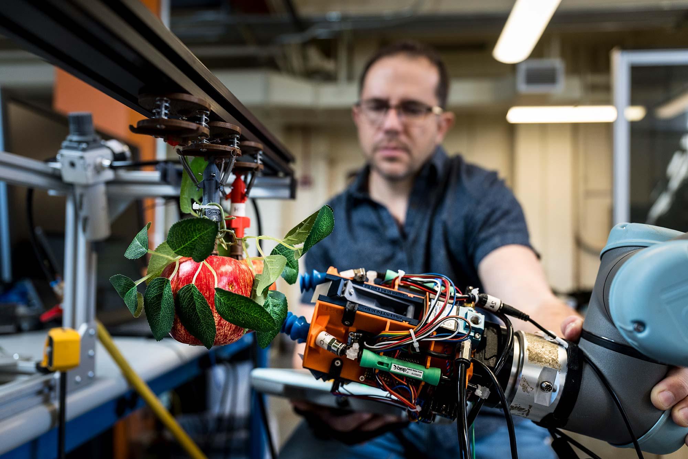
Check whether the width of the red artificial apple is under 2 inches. No
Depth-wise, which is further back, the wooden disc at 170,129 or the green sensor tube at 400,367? The green sensor tube
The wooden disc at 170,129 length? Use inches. 2.6 inches
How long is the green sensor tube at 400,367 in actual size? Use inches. 3.0 inches
